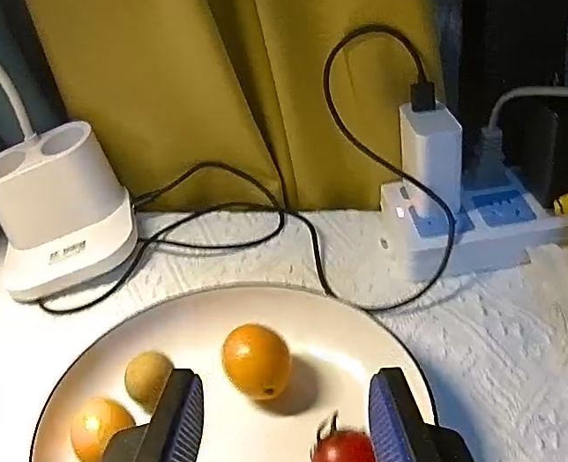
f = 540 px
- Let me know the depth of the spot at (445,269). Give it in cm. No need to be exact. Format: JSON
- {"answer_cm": 31}
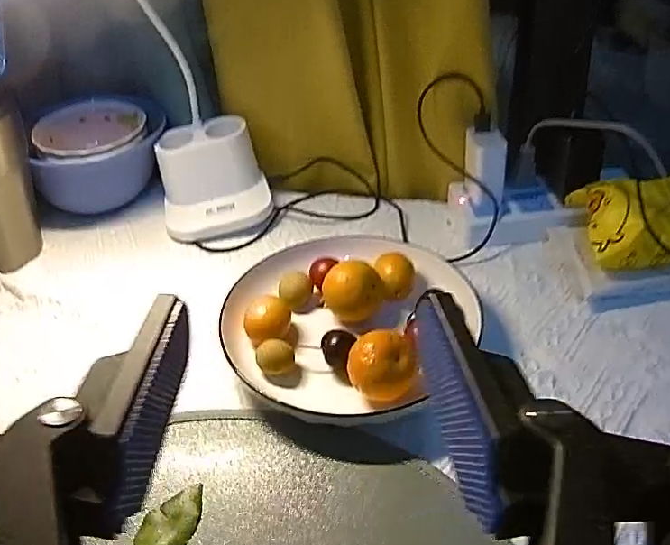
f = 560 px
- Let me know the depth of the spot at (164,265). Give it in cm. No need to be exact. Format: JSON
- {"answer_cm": 47}
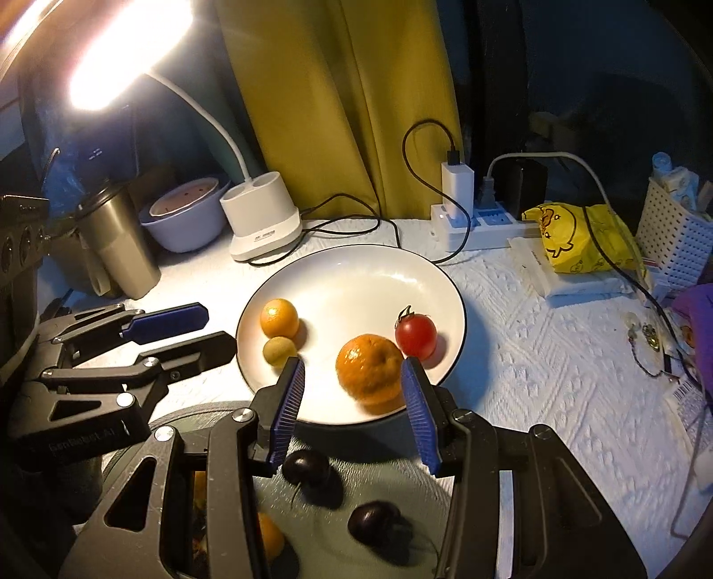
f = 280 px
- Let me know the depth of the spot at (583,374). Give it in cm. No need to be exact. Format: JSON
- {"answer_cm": 15}
